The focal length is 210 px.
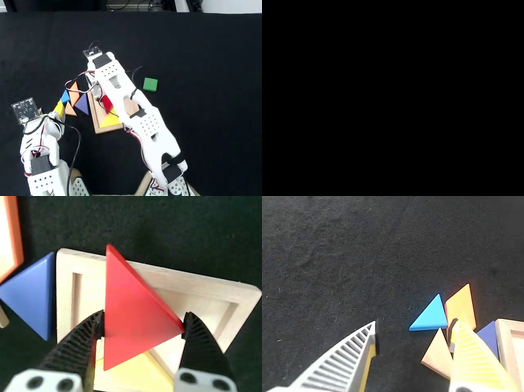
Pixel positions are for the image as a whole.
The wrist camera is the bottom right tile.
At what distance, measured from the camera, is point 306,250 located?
0.227m

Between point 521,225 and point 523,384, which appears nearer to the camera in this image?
point 523,384

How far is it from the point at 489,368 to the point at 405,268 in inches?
5.89

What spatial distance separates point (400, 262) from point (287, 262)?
0.383 feet

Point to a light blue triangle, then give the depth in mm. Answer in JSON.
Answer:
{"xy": [430, 317], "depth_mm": 190}

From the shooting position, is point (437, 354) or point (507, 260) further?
point (507, 260)

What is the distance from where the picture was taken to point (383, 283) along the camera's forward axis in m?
0.215

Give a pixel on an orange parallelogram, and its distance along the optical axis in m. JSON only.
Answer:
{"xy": [462, 307], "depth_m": 0.199}

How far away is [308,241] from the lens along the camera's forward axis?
0.764ft

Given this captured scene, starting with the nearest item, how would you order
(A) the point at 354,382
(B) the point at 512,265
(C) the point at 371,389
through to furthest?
(A) the point at 354,382 < (C) the point at 371,389 < (B) the point at 512,265

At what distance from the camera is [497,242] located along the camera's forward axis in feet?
0.854

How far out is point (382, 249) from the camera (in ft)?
0.782

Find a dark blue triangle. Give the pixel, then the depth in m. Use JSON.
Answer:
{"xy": [488, 337], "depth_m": 0.187}

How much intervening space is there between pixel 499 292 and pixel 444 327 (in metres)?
0.080

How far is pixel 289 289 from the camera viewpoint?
202mm

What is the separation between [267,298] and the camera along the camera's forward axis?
194mm

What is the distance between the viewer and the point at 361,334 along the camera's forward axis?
0.383ft

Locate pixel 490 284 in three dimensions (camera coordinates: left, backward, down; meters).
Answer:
(-0.102, -0.228, -0.010)

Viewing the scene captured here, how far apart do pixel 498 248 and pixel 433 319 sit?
13.5 cm

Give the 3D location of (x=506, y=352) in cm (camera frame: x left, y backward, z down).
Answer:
(-9.4, -18.0, 4.9)

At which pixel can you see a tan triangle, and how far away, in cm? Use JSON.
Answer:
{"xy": [438, 353], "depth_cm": 17.6}
